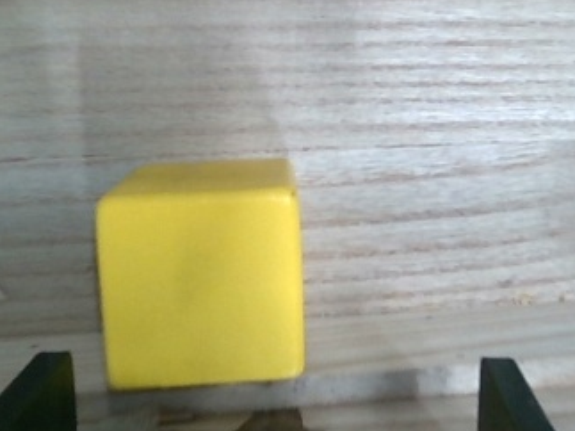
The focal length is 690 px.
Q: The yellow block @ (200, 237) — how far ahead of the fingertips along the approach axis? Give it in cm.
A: 0.6
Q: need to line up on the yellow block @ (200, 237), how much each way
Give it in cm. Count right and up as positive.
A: [-2.0, 3.2]
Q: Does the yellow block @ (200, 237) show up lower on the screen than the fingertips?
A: no
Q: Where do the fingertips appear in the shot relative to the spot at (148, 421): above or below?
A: above
